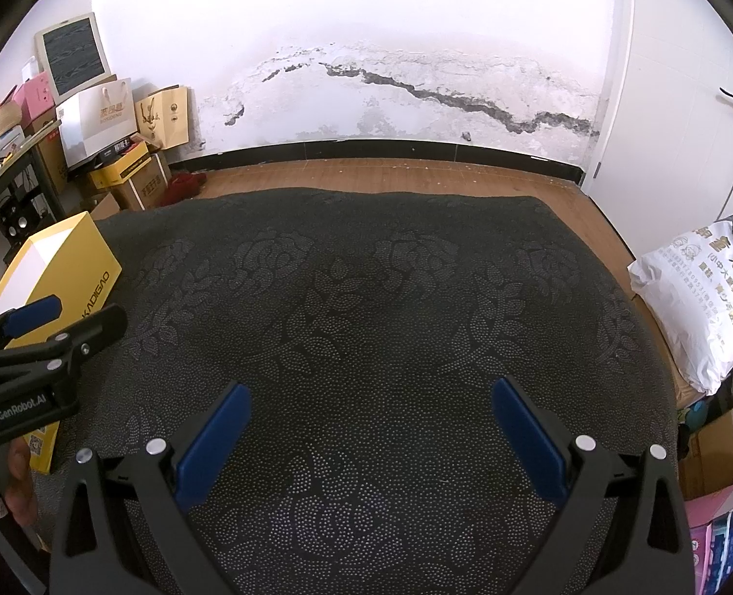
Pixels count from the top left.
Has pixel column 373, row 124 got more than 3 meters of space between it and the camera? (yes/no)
no
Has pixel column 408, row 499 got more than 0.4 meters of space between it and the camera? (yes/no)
no
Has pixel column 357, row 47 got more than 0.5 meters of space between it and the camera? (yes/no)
yes
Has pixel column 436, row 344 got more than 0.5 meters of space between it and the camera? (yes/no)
no
